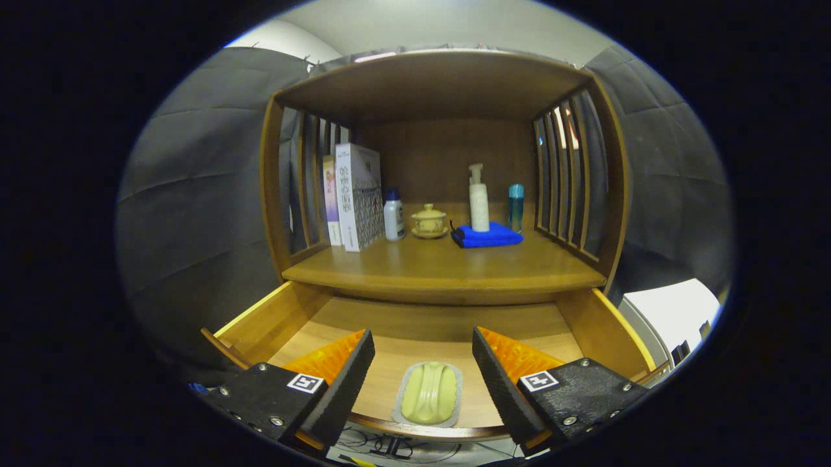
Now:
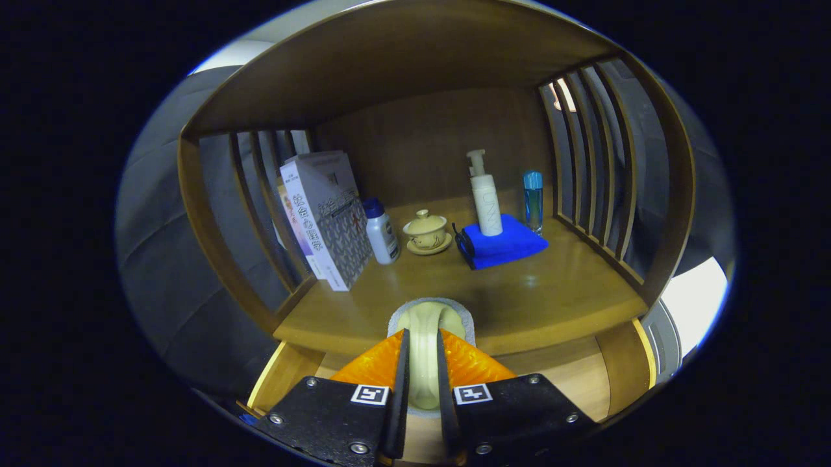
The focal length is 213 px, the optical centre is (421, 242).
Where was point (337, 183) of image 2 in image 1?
[370, 171]
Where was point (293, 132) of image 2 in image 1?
[341, 128]
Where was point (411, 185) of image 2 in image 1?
[422, 187]
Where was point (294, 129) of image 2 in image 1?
[342, 126]
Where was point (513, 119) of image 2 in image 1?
[510, 147]
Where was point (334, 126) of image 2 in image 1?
[373, 132]
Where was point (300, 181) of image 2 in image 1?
[350, 158]
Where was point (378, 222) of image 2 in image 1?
[394, 204]
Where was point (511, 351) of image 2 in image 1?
[486, 288]
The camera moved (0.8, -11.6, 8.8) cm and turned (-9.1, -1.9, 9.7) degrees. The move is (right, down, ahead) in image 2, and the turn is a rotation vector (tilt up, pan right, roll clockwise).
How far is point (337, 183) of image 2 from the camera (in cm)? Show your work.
In image 1: (370, 171)
Lens distortion: too large to triangulate
Depth ≈ 34.0 cm
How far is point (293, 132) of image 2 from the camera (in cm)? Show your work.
In image 1: (341, 128)
Lens distortion: too large to triangulate
Depth ≈ 34.2 cm
